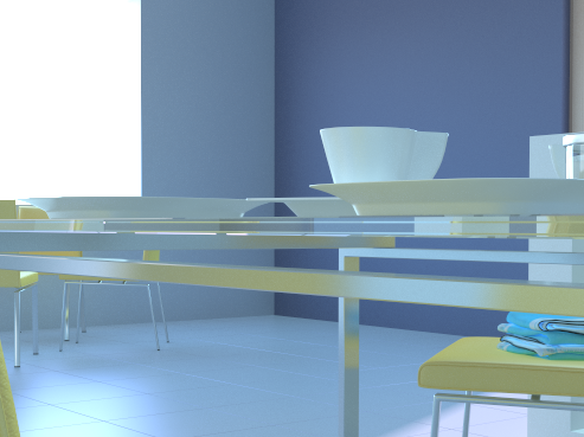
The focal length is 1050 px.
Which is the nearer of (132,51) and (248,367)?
(248,367)

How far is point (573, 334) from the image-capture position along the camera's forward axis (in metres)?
1.60

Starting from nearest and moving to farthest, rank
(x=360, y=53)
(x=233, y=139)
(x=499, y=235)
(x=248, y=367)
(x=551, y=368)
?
(x=499, y=235), (x=551, y=368), (x=248, y=367), (x=360, y=53), (x=233, y=139)

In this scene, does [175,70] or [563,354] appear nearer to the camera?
[563,354]

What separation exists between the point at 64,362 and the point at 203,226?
404 cm

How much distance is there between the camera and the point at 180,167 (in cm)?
672

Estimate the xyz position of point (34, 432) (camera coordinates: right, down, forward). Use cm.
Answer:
(-72, 61, 306)

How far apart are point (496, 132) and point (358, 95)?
1196mm

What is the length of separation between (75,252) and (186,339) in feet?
2.78

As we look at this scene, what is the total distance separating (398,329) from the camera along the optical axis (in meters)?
6.04

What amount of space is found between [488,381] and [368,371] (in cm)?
274

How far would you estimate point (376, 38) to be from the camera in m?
6.28

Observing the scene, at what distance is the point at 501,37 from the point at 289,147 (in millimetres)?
1959

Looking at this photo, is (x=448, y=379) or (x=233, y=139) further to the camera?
(x=233, y=139)

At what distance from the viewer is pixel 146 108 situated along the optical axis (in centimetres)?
658

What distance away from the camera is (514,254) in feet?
4.57

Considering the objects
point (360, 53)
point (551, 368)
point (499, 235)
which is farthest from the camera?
point (360, 53)

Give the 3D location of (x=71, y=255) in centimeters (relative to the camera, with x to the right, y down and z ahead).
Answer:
(-120, 20, 594)

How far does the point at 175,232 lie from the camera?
2.58 ft

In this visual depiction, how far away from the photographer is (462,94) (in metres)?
5.68

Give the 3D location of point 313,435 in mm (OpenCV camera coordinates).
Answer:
(60, 612, 2957)

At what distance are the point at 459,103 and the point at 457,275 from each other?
94 cm

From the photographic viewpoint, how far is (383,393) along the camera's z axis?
3.68 meters
